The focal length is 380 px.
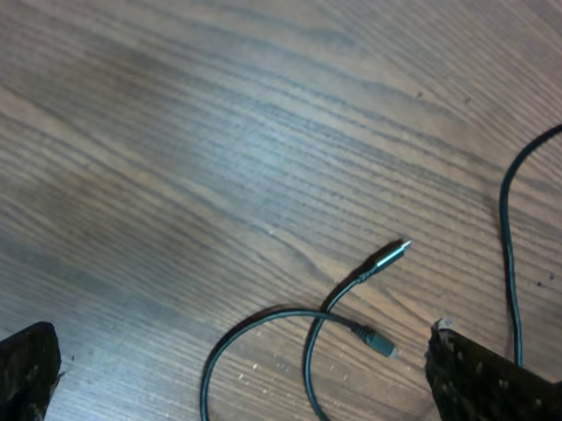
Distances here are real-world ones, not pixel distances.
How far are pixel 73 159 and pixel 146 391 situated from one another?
0.471 ft

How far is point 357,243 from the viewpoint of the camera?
0.25 metres

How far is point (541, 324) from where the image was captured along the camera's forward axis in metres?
0.30

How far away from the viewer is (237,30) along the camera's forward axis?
207 mm

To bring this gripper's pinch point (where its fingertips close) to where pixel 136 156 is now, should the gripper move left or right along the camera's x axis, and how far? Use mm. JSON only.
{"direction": "left", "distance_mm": 70}

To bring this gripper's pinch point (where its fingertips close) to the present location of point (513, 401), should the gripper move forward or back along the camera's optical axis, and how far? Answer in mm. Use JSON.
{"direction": "back", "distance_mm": 25}

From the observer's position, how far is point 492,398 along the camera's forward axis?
0.245 feet

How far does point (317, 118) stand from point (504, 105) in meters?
0.13

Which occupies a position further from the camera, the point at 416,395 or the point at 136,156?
the point at 416,395

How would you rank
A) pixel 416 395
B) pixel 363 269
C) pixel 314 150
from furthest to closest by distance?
pixel 416 395
pixel 363 269
pixel 314 150

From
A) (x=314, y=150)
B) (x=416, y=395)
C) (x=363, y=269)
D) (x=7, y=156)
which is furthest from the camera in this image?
(x=416, y=395)

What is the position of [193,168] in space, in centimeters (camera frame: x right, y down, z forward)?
(-5.0, -2.4, 21.2)

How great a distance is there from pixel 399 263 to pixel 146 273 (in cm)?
16.2

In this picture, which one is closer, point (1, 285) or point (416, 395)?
point (1, 285)

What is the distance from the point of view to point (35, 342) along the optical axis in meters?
0.08

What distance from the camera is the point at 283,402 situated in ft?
0.83

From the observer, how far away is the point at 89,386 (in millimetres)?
213

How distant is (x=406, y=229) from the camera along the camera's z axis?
25.7 cm

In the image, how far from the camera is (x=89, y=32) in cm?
18.6

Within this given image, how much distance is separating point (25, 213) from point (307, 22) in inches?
7.39

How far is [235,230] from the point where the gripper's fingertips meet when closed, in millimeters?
133

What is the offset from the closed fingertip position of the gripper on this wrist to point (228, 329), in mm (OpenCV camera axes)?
(-23, 39, 138)

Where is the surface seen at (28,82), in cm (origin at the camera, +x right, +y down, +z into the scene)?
(-12.8, -6.5, 18.1)

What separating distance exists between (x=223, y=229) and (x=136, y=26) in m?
0.12

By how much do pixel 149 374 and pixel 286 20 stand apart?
22.2cm

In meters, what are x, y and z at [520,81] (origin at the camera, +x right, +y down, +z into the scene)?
(0.158, -0.086, 0.265)

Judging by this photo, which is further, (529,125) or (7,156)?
(529,125)
